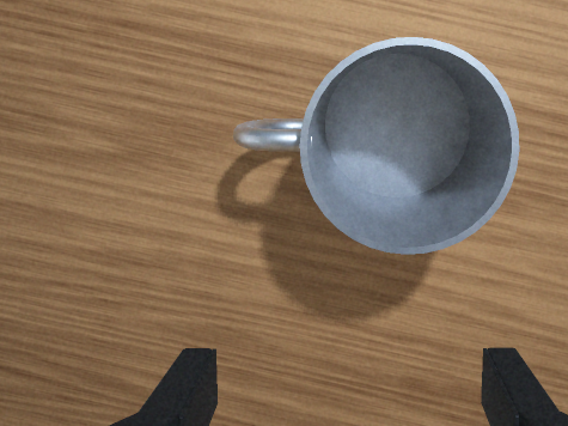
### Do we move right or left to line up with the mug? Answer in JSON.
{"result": "right"}

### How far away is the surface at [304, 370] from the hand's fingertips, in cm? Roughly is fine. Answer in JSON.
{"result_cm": 18}

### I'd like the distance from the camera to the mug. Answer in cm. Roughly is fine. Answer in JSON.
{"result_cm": 30}

